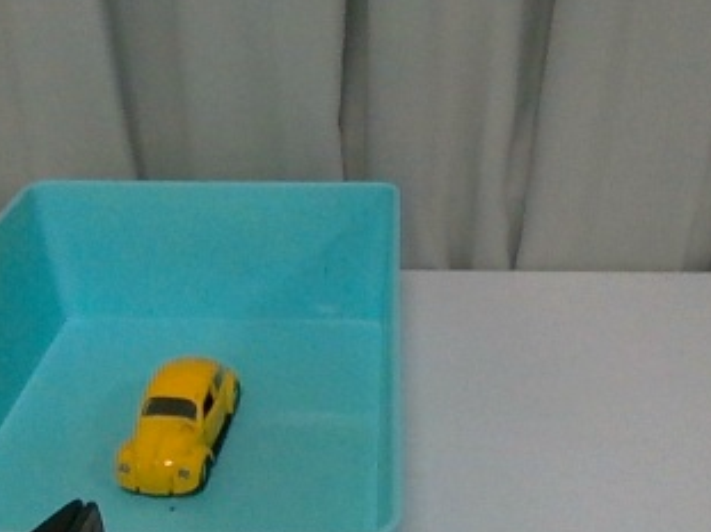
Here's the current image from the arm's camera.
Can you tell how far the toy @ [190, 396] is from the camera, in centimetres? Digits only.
46.8
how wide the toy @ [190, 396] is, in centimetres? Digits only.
4.4
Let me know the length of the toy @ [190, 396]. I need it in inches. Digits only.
3.1
